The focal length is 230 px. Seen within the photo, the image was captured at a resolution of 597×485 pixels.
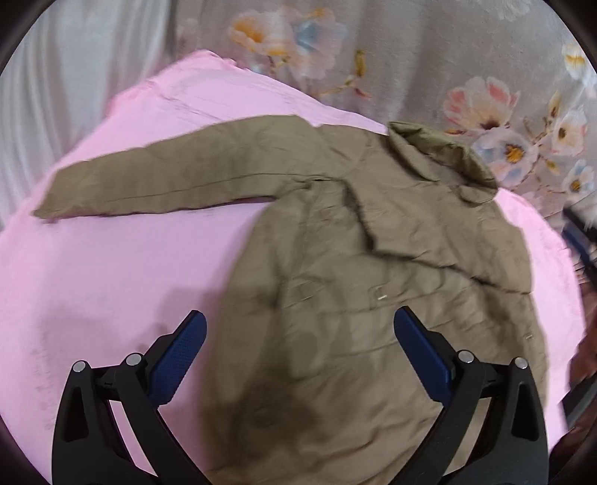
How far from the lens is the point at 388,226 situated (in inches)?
10.13

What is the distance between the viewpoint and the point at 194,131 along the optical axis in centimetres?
30.2

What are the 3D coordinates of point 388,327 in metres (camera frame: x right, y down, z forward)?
(0.079, 0.075, 0.180)

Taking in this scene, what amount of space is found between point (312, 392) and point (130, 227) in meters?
0.242

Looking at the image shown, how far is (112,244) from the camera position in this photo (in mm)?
188

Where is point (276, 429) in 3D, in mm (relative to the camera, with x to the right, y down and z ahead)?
(-14, 123, 113)

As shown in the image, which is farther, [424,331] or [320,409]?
[320,409]

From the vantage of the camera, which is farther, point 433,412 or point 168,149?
point 168,149

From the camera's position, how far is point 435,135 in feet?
1.196

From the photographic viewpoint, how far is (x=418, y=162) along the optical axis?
0.355 metres

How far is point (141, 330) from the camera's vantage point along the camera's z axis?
0.150 metres

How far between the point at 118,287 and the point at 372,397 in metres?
0.239

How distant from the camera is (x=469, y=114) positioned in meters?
0.375

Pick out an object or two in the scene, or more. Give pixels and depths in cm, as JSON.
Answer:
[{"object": "olive-brown collared shirt", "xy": [355, 269], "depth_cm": 20.7}, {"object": "pink cloth", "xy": [123, 253], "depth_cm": 18.7}]

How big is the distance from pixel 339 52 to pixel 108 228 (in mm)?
545

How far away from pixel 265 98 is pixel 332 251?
0.350 metres

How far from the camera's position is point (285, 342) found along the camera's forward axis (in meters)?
0.152

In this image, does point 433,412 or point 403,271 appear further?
point 403,271
